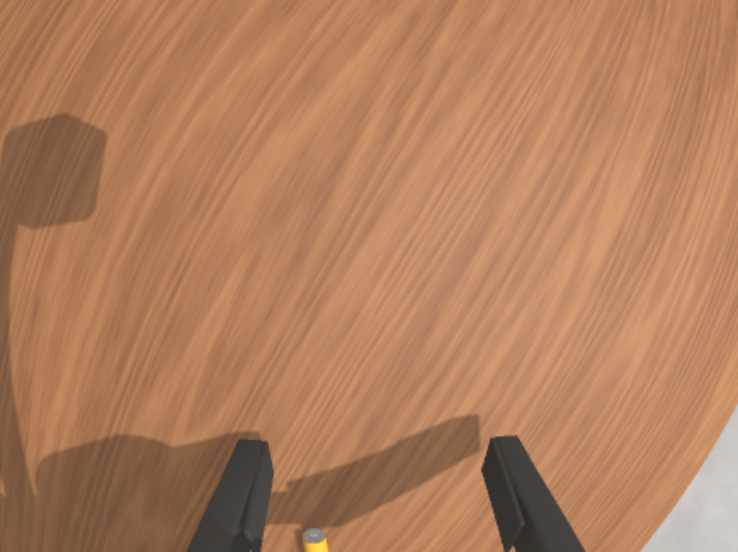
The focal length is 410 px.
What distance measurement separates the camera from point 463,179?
0.147m

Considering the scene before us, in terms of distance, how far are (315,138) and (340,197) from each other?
2.3cm

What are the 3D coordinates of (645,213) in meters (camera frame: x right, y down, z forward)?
(0.130, -0.033, 0.164)

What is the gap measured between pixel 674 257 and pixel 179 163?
0.225m

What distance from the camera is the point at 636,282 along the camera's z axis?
0.167 meters

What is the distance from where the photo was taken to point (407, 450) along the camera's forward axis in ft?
0.517

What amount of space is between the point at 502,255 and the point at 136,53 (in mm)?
158

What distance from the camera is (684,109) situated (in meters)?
0.162

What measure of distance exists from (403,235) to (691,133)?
172 millimetres

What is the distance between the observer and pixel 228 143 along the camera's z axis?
13.1 cm

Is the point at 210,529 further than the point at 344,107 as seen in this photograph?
No

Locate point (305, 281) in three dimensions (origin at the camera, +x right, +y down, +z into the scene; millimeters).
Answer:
(-22, 2, 142)

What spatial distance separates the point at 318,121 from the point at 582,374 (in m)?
0.154

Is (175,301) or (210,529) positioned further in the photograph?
(175,301)

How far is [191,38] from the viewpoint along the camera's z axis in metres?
0.123

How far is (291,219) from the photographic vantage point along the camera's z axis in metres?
0.138

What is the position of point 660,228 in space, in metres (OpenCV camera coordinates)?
(0.142, -0.028, 0.166)

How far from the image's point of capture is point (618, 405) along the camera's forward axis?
0.576 feet

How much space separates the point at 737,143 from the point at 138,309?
0.325 meters

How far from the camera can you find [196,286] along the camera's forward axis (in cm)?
13.5
